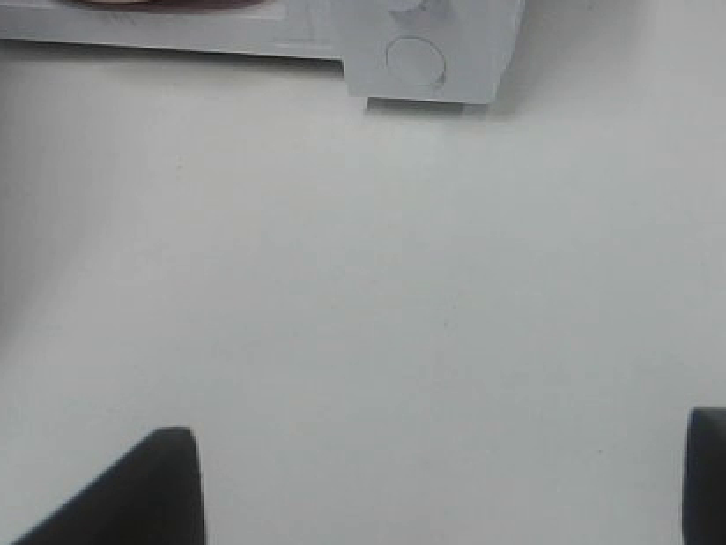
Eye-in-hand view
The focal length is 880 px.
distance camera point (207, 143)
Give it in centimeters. 54.5 cm
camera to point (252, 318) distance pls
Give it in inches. 18.0 in
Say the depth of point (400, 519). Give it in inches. 14.9 in
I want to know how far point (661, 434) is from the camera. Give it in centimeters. 38.3 cm
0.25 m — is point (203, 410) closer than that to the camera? no
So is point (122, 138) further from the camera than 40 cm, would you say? yes
